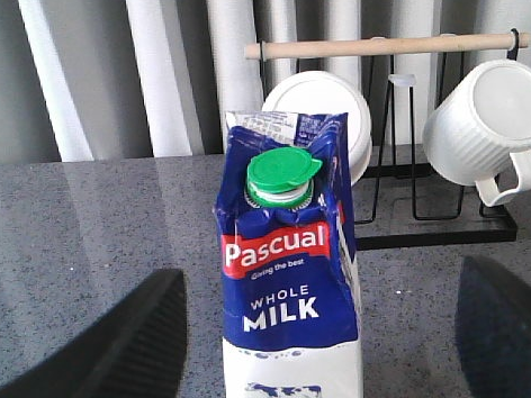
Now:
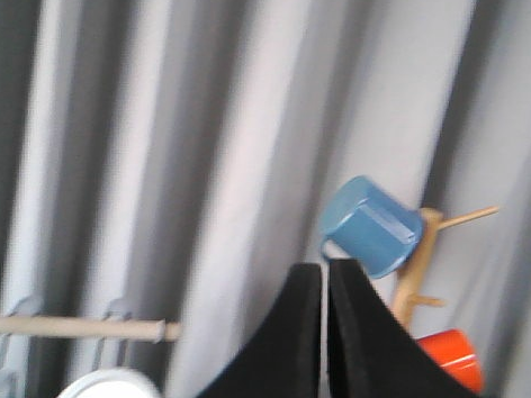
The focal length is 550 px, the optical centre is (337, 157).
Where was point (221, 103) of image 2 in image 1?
out of view
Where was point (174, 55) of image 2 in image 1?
out of view
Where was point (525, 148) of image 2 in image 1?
out of view
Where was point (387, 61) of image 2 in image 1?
out of view
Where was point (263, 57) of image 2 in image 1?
out of view
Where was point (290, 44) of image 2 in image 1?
out of view
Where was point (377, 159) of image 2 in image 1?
out of view
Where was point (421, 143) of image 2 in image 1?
out of view
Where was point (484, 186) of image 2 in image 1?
out of view
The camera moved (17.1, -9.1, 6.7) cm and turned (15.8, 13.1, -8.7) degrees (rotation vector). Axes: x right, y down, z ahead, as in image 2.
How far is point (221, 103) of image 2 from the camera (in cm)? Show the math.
Same point in image 1: out of view, so can't triangulate
Estimated depth ≈ 58.0 cm
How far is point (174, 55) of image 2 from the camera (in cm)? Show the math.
Same point in image 1: out of view, so can't triangulate
Estimated depth ≈ 52.2 cm
